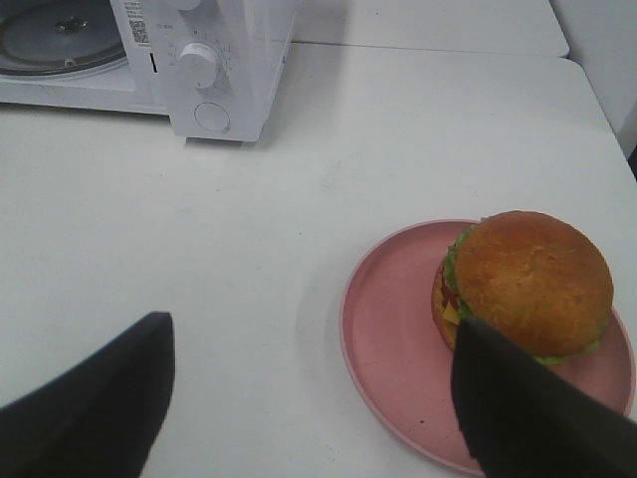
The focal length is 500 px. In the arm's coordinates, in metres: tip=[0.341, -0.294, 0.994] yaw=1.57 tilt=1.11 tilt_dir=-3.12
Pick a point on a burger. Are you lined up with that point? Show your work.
Burger: pixel (529, 284)
Going straight down, the gripper lands: below the picture
Gap right in the picture ≈ 0.124 m
Gap up in the picture ≈ 0.112 m
Picture right, in the arm's axes = (cos(yaw), sin(yaw)) = (cos(1.57), sin(1.57)) = (0.001, 1.000)
Picture up, in the arm's axes = (-sin(yaw), cos(yaw)) = (-1.000, 0.001)
Move = gap right × picture right + gap up × picture up = 0.124 × (0.001, 1.000) + 0.112 × (-1.000, 0.001) = (-0.112, 0.124) m
Target = tip + move = (0.341, -0.294) + (-0.112, 0.124) = (0.229, -0.170) m
Length of the move = √((-0.112)² + 0.124²) = 0.167 m
Lined up (within 0.02 m)? 0.167 ≥ 0.02, so no
